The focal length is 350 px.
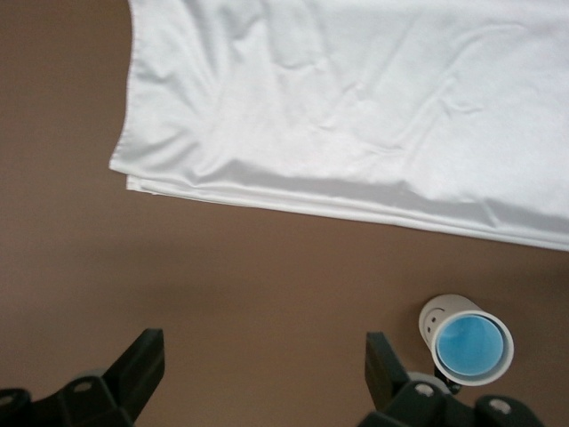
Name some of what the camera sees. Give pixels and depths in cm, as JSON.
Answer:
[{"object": "mug", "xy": [442, 315], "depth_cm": 43.4}, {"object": "cup", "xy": [470, 345], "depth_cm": 45.6}]

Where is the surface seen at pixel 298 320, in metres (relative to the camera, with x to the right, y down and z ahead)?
(0.017, 0.158, 0.526)

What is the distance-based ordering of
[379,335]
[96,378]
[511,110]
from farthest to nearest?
[511,110]
[379,335]
[96,378]

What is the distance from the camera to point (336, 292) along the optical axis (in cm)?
51.5

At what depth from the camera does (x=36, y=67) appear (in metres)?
0.555

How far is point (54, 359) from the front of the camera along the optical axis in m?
0.592

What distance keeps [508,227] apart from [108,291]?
0.616 metres

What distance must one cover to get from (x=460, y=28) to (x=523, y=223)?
27.8cm

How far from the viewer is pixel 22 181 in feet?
1.884

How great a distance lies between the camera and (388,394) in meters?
0.117

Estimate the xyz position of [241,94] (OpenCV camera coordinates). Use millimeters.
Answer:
(-68, -182, 511)

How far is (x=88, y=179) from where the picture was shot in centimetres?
55.7

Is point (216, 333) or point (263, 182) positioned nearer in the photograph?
point (263, 182)

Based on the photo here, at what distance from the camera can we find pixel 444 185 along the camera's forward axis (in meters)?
0.479

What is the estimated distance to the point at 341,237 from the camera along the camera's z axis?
0.508 meters

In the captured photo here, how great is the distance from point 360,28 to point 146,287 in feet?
1.677

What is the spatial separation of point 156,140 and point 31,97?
23.4cm
